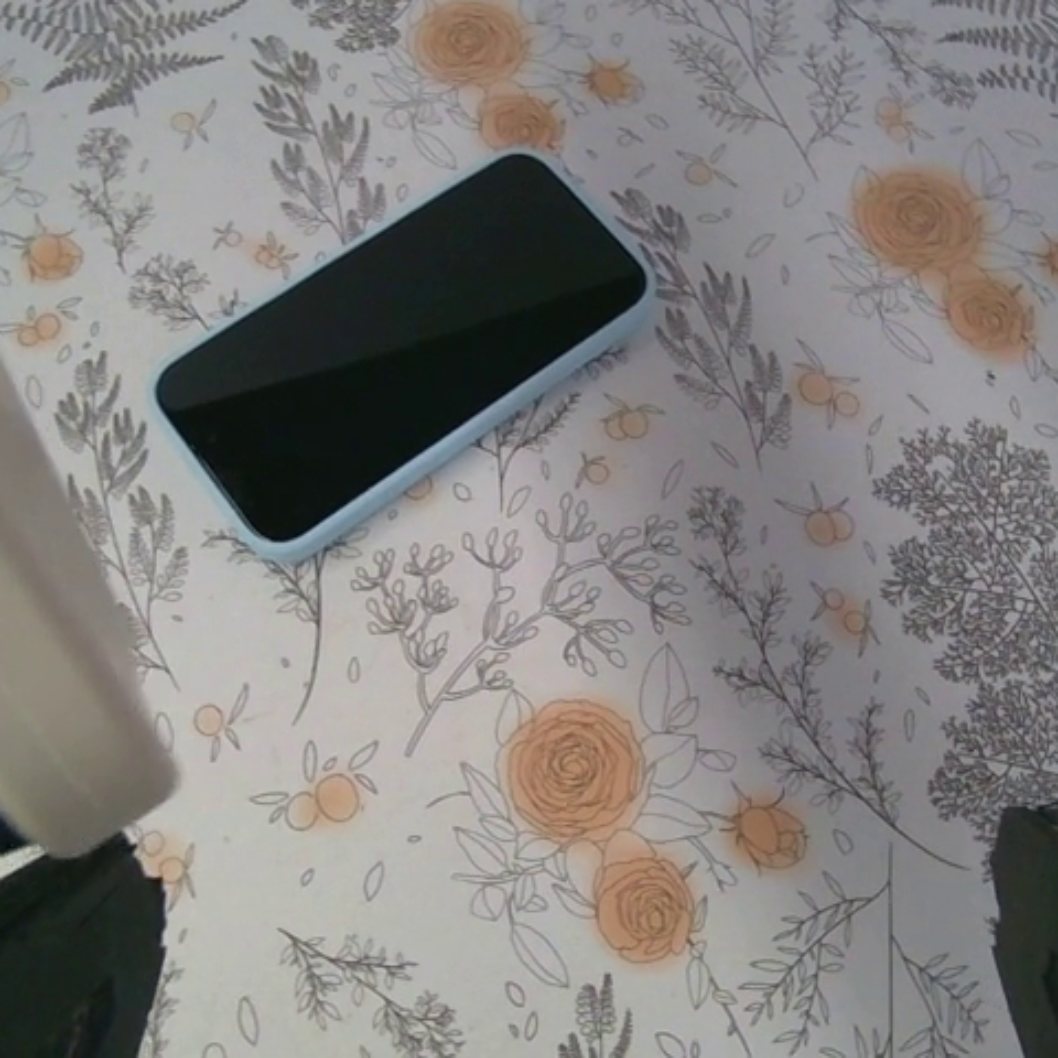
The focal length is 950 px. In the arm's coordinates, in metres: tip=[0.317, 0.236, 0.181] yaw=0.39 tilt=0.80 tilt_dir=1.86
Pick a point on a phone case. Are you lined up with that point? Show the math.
Phone case: pixel (296, 549)
Going straight down, the gripper lands at: (528, 883)
Error right in the image: about -0.067 m
Error up in the image: about 0.089 m
Image right, in the arm's axes = (cos(yaw), sin(yaw)) = (cos(0.39), sin(0.39)) = (0.925, 0.380)
Image up, in the arm's axes = (-sin(yaw), cos(yaw)) = (-0.380, 0.925)
Move = error right * image right + error up * image up = -0.067 * (0.925, 0.380) + 0.089 * (-0.380, 0.925) = (-0.096, 0.057) m
Target = tip + move = (0.317, 0.236) + (-0.096, 0.057) = (0.221, 0.293) m
Distance to move = sqrt((-0.096)^2 + 0.057^2) = 0.112 m
Lined up (within 0.02 m)? 0.112 >= 0.02, so no
